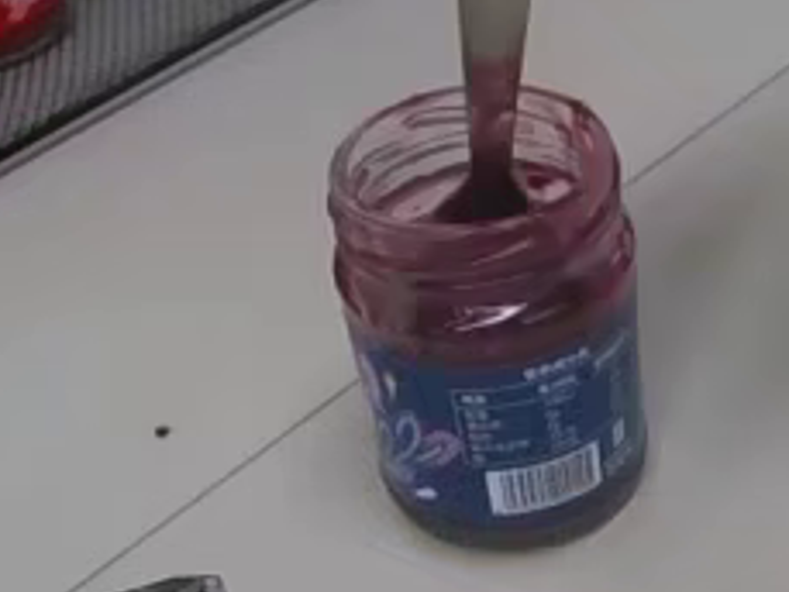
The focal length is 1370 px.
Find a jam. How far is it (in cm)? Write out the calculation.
Pixel: (494, 328)
Endpoints: (349, 327), (634, 309)
Span in the image = sqrt((634 - 349)^2 + (327 - 309)^2) = 286 px
Real span: about 5.3 cm
Distance = focal length * real span / span in the image = 1370 * 5.3 / 286 = 25.4 cm
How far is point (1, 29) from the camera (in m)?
0.447
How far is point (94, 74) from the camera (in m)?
0.448
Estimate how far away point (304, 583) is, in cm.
28.4
